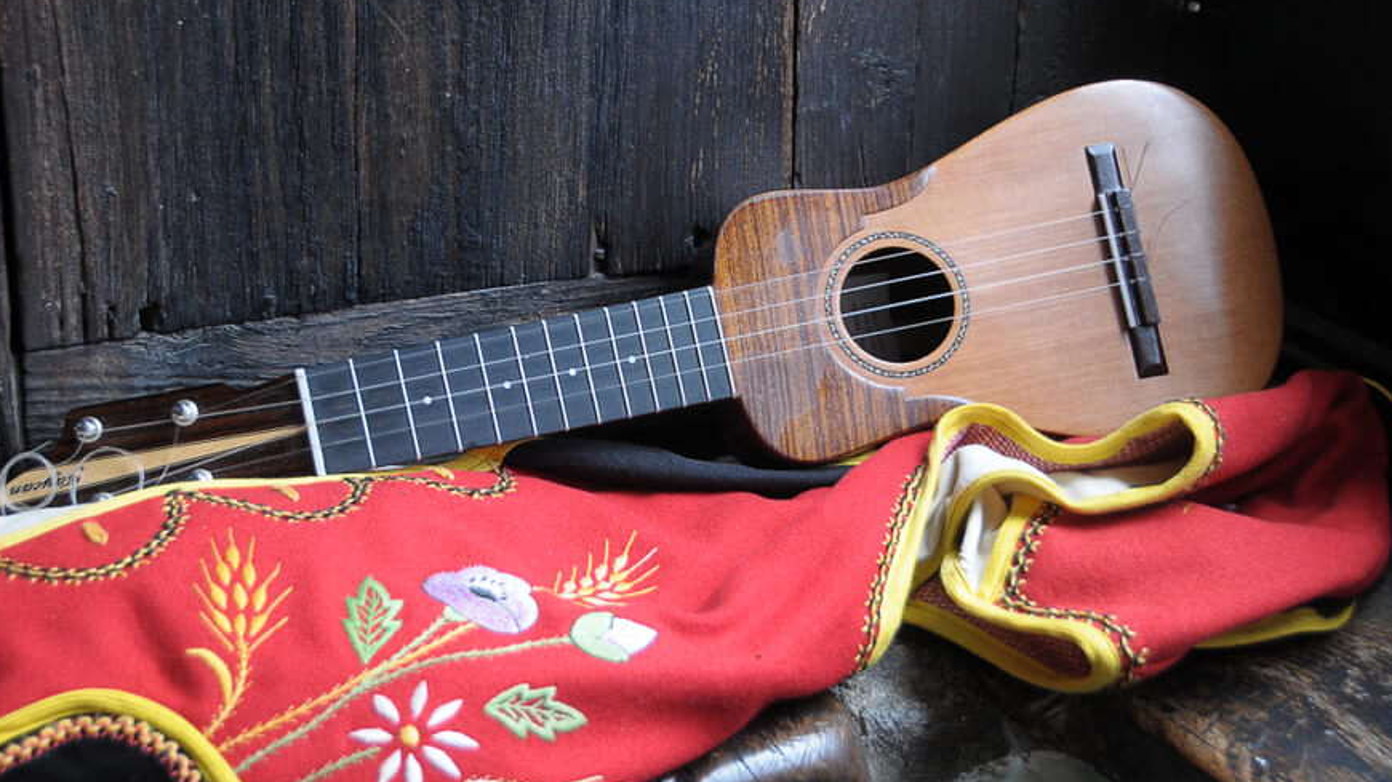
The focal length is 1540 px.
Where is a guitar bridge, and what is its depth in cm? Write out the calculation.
Position in the image: (1127, 261)
Opposite edges: (1100, 144), (1154, 375)
Size in pixels = √((1154 - 1100)² + (375 - 144)²) = 237 px
Actual size ≈ 10.6 cm
Distance = focal length · actual size / size in pixels = 1540 · 10.6 / 237 = 68.9 cm
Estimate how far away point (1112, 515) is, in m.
0.60
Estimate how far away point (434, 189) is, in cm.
66.4
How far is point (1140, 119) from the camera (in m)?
0.70
